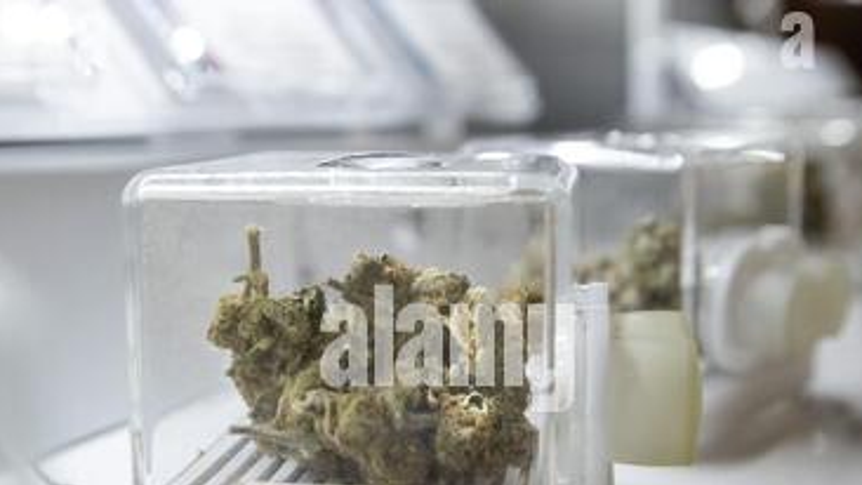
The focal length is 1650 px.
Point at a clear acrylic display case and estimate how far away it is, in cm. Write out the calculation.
Pixel: (378, 399)
Opposite edges: (133, 370), (693, 436)
Apparent size = sqrt((693 - 133)^2 + (436 - 370)^2) = 564 px
Actual size: about 8.6 cm
Distance = focal length * actual size / apparent size = 1650 * 8.6 / 564 = 25.2 cm
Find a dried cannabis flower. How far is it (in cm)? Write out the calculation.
Pixel: (366, 408)
Opposite edges: (215, 316), (528, 460)
Apparent size = sqrt((528 - 215)^2 + (460 - 316)^2) = 345 px
Actual size: about 5.3 cm
Distance = focal length * actual size / apparent size = 1650 * 5.3 / 345 = 25.3 cm
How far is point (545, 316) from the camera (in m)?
0.248
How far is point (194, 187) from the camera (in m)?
0.253
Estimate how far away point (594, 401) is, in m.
0.258
